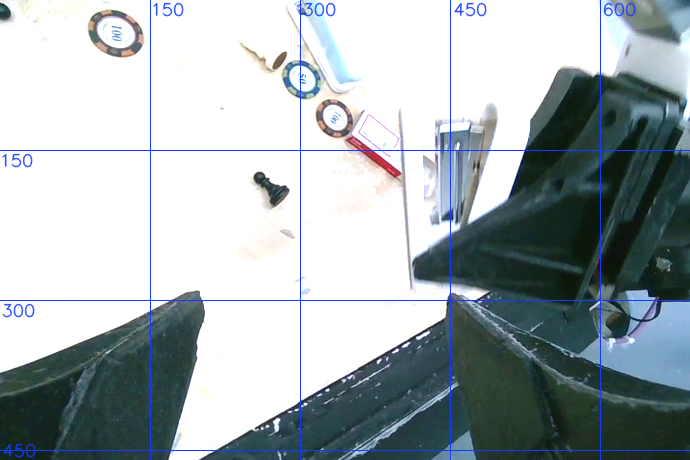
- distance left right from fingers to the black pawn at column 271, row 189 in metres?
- left: 0.057 m
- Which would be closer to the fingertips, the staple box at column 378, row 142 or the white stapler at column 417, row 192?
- the white stapler
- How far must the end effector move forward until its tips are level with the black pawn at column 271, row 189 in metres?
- 0.190 m
